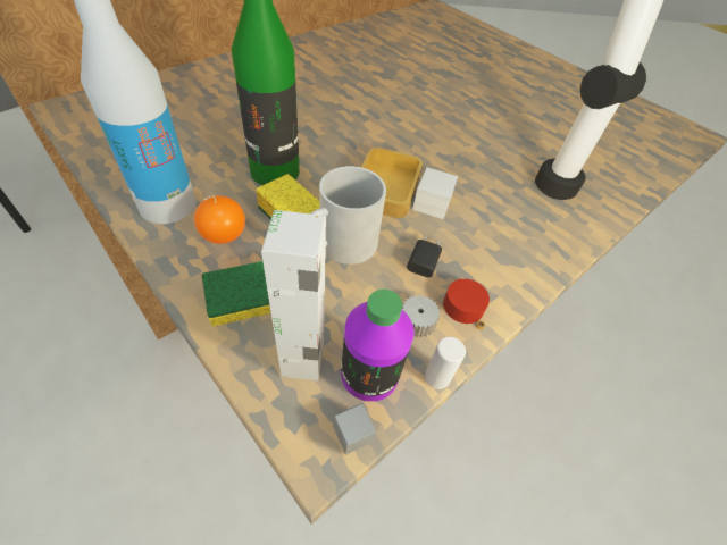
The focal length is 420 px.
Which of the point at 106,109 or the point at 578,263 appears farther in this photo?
the point at 578,263

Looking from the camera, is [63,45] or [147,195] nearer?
[147,195]

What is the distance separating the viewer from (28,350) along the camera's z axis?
1.279 metres

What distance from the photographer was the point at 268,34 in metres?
0.486

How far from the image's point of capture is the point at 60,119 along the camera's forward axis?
0.703 metres

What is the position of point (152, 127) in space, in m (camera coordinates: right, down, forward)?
(-0.237, -0.163, 0.477)

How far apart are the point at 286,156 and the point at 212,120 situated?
0.725 feet

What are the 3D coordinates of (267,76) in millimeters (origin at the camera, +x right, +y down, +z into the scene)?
(-116, -236, 510)

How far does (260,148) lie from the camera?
1.933 feet

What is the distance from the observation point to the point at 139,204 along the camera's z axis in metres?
0.559

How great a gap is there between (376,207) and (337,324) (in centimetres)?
14.5

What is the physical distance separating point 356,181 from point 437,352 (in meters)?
0.252

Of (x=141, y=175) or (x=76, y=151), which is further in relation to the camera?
(x=76, y=151)

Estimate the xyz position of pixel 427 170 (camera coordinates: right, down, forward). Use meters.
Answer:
(0.096, -0.152, 0.632)

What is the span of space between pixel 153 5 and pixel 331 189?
537mm

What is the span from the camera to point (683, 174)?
753 millimetres

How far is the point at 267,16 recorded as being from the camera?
18.84 inches

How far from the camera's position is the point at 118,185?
61.7 centimetres

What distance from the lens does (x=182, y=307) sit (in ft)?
1.635

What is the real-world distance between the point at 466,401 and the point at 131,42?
1199 mm

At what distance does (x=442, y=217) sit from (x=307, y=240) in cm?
36.4

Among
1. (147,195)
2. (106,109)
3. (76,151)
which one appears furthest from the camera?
(76,151)

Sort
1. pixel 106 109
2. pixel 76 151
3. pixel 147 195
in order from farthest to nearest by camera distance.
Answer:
1. pixel 76 151
2. pixel 147 195
3. pixel 106 109
